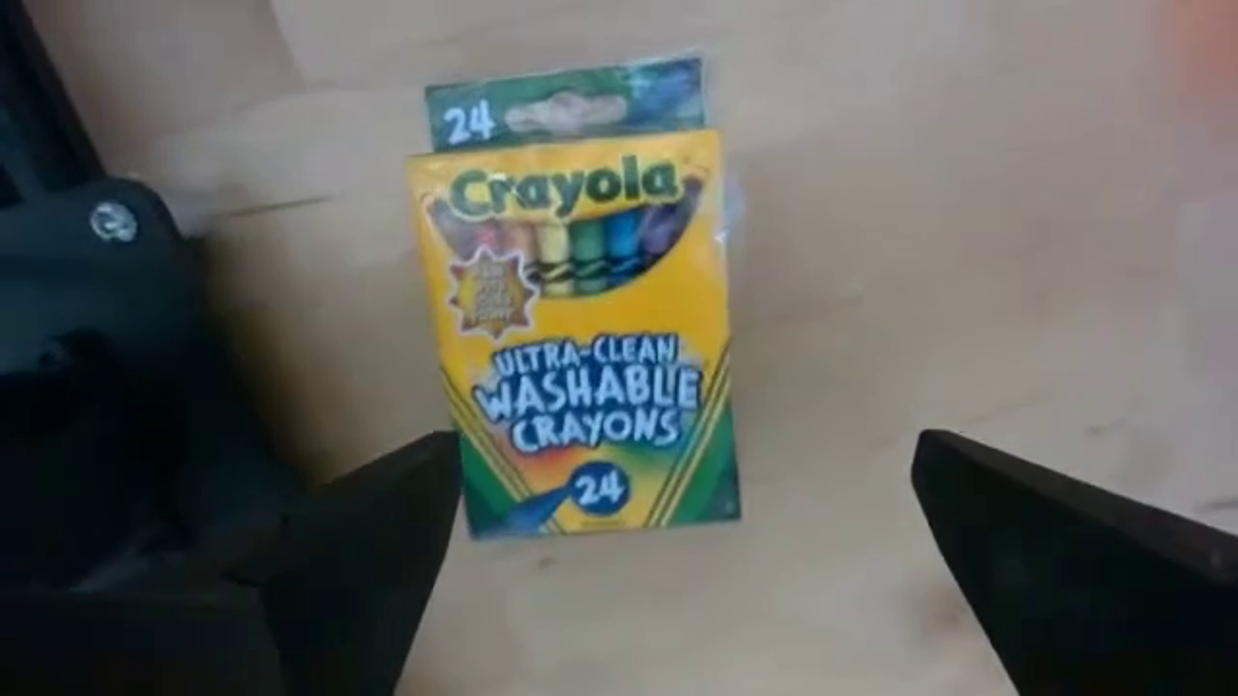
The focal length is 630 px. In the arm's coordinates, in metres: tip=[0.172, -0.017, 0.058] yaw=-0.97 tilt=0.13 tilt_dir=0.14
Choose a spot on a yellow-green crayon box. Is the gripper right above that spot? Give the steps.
Yellow-green crayon box: at (577, 318)
Where the gripper would land: (660, 399)
Gap right in the picture ≈ -0.019 m
Gap up in the picture ≈ 0.019 m
Picture right, in the arm's axes = (cos(yaw), sin(yaw)) = (cos(-0.97), sin(-0.97)) = (0.565, -0.825)
Picture up, in the arm's axes = (-sin(yaw), cos(yaw)) = (0.825, 0.565)
Move = gap right × picture right + gap up × picture up = -0.019 × (0.565, -0.825) + 0.019 × (0.825, 0.565) = (0.005, 0.026) m
Goal = tip + move = (0.172, -0.017) + (0.005, 0.026) = (0.177, 0.009) m
Length of the move = √(0.005² + 0.026²) = 0.026 m
Lined up (within 0.02 m)? 0.026 ≥ 0.02, so no
